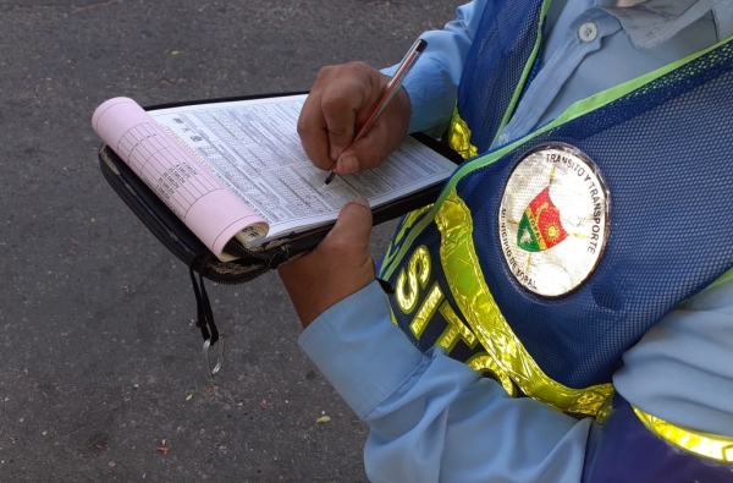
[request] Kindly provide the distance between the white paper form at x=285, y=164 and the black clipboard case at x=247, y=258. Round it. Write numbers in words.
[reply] six inches
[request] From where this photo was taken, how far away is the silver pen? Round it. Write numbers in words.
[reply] thirty-nine inches
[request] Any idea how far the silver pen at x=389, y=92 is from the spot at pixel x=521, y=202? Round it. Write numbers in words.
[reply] seven inches
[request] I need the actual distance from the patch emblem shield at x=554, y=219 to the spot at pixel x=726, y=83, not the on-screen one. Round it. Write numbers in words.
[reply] six inches
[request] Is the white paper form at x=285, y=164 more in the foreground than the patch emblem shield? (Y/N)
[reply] N
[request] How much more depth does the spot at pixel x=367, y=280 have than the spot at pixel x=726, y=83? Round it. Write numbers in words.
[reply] seven inches
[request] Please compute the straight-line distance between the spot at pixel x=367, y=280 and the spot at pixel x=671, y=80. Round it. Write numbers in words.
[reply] twelve inches
